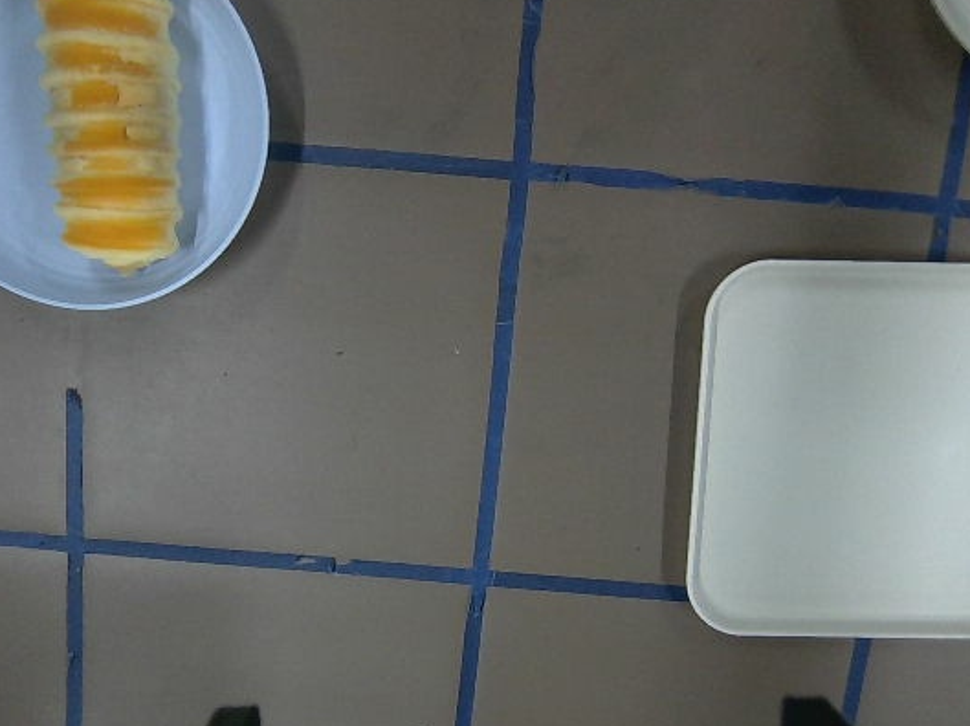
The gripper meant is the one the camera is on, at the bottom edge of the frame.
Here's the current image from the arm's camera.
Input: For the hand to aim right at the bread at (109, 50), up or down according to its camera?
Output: Up
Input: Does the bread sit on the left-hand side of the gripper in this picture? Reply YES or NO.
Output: YES
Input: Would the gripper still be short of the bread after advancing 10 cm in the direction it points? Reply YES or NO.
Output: YES
